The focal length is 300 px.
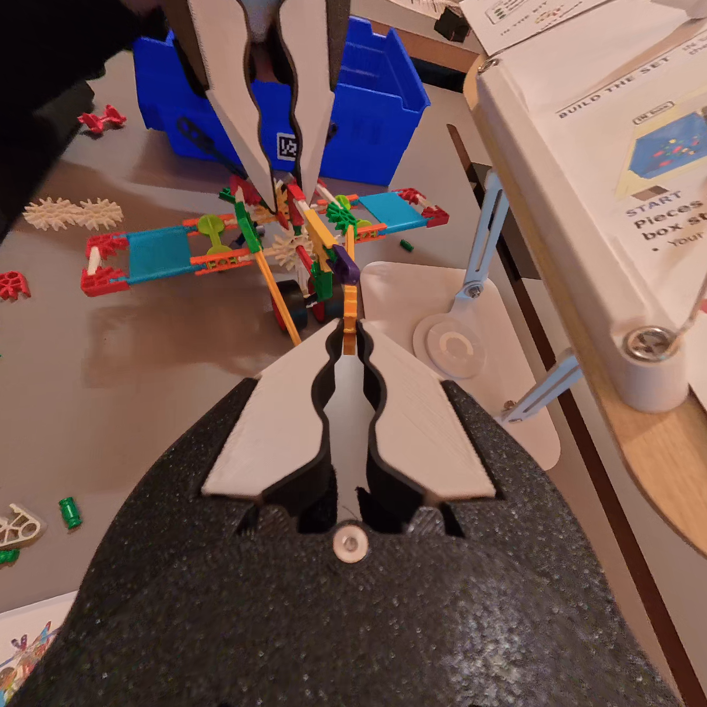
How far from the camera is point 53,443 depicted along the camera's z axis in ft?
0.620

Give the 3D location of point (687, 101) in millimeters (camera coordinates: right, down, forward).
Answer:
(141, -106, 125)

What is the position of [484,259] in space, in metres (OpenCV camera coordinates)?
(0.124, -0.089, 0.282)

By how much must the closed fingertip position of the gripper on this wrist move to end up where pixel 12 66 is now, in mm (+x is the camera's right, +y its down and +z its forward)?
(-253, -197, 67)

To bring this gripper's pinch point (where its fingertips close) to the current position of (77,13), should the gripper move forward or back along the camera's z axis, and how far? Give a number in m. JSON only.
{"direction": "forward", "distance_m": 0.055}

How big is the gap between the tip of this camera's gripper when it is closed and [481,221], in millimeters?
168

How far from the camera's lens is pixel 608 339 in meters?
0.095

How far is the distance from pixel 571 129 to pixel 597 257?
9.9 cm

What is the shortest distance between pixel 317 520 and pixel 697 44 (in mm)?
314

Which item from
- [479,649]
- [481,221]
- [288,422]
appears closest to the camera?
[479,649]

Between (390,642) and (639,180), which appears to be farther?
(639,180)

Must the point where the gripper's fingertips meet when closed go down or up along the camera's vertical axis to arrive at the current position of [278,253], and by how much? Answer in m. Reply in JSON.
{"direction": "up", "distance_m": 0.054}

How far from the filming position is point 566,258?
113 millimetres

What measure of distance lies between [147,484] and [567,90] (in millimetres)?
254

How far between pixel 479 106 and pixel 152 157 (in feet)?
1.127

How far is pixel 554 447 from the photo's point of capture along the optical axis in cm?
26.4

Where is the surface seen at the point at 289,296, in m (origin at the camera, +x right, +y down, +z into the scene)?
(-0.050, -0.045, 0.234)

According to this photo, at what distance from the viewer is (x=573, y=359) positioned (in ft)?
0.467

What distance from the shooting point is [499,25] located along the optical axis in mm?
217

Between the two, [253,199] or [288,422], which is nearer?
[288,422]

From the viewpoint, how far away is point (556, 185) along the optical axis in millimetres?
120

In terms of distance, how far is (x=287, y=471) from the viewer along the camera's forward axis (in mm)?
67

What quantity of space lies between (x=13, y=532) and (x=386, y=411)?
0.747 feet

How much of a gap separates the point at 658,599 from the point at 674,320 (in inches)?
10.41

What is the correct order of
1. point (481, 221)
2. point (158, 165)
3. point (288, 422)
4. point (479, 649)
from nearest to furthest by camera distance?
1. point (479, 649)
2. point (288, 422)
3. point (481, 221)
4. point (158, 165)

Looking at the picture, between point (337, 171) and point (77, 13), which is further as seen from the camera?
point (337, 171)

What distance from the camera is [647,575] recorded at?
0.760 ft
